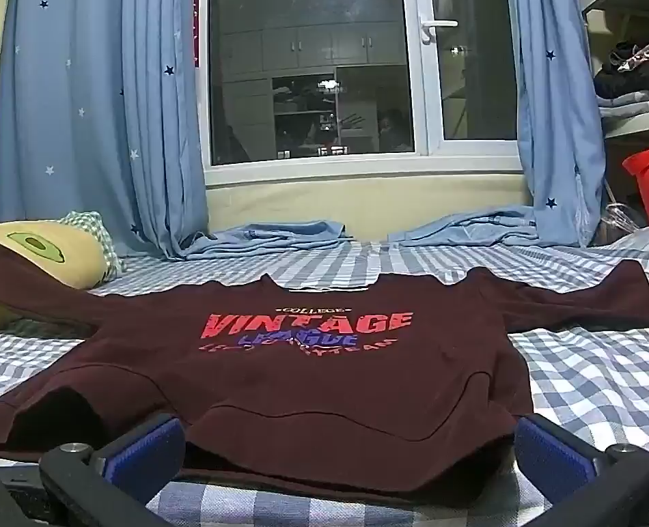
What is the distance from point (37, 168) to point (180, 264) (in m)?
0.842

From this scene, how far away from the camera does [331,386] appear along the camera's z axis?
40.1cm

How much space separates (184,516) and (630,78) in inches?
63.33

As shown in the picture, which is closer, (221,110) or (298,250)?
(298,250)

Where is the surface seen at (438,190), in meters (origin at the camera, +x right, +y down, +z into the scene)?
(0.406, -0.265, 1.786)

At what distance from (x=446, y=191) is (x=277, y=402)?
5.013ft

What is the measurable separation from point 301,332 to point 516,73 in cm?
136.7

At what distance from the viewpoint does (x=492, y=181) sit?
175.9 cm

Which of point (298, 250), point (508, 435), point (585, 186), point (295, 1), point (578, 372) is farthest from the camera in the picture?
point (295, 1)

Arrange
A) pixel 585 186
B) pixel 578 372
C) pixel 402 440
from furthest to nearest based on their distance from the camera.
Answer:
pixel 585 186 > pixel 578 372 > pixel 402 440

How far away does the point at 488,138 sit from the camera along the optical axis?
1838 millimetres

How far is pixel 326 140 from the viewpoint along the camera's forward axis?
1.918 m

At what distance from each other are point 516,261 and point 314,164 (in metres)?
0.880

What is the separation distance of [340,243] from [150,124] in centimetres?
76.8

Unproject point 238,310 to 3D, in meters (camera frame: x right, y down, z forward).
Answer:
(-0.130, 0.070, 0.769)

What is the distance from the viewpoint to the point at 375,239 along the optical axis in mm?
1818

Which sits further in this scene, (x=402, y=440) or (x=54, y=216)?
(x=54, y=216)

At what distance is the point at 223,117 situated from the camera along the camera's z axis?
1938mm

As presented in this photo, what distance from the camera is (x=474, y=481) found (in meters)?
0.270

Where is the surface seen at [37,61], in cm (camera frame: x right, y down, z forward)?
(-117.3, -83.4, 172.8)

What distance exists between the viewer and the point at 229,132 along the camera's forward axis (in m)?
1.941

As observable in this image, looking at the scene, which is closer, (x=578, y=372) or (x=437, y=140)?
(x=578, y=372)

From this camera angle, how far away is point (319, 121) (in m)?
1.914
